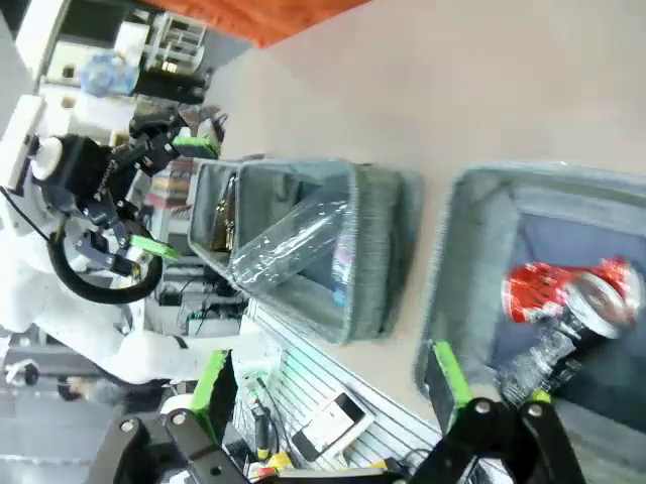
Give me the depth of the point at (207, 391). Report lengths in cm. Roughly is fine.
11 cm

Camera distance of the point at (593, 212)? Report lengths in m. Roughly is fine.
0.26 m

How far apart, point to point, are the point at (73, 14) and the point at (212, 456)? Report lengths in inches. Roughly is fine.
244 in

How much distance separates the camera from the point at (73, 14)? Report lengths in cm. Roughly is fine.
362 cm

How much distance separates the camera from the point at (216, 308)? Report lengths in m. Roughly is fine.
2.42 m

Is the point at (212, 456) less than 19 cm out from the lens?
Yes

